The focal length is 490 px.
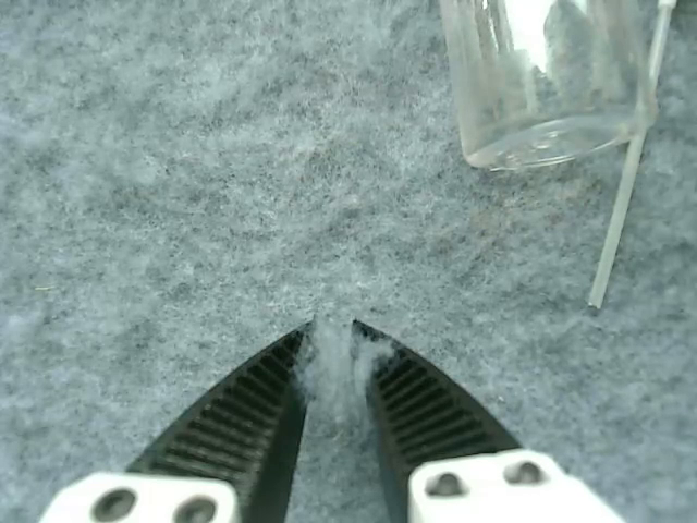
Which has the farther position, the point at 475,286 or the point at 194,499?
the point at 475,286

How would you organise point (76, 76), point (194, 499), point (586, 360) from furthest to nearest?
1. point (76, 76)
2. point (586, 360)
3. point (194, 499)

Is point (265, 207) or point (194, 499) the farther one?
point (265, 207)

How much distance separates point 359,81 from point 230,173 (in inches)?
1.81

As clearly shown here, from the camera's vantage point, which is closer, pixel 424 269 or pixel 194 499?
pixel 194 499

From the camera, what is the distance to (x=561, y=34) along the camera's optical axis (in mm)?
106

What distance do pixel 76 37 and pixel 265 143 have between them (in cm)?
6.9

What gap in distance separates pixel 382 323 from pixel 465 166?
0.162 feet

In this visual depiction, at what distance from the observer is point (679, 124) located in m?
0.132

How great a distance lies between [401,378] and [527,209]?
60 millimetres

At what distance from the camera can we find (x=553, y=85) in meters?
0.105

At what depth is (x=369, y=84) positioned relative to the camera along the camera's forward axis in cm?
14.2

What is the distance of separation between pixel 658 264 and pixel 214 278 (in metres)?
0.121

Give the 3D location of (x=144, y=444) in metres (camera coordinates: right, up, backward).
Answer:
(-0.058, -0.052, -0.140)

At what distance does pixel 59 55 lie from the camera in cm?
15.1

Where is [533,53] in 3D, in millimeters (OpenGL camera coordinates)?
(39, 45, -106)

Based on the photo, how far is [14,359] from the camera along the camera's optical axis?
14.5cm

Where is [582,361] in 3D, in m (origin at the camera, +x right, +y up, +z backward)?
(0.061, -0.026, -0.130)

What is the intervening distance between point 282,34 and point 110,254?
0.082 meters

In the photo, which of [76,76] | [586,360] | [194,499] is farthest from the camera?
[76,76]

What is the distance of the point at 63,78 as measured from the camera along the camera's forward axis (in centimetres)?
15.1

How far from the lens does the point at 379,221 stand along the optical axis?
0.453 feet

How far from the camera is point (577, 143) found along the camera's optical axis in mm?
129
